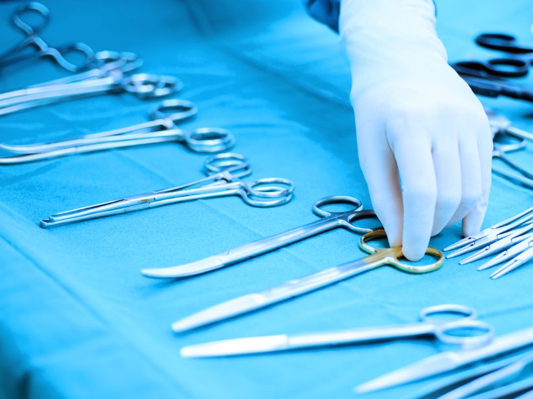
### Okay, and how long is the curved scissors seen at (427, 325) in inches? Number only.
6.5

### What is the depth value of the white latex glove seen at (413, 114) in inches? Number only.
28.9

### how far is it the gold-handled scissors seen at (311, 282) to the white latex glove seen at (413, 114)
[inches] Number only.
4.9

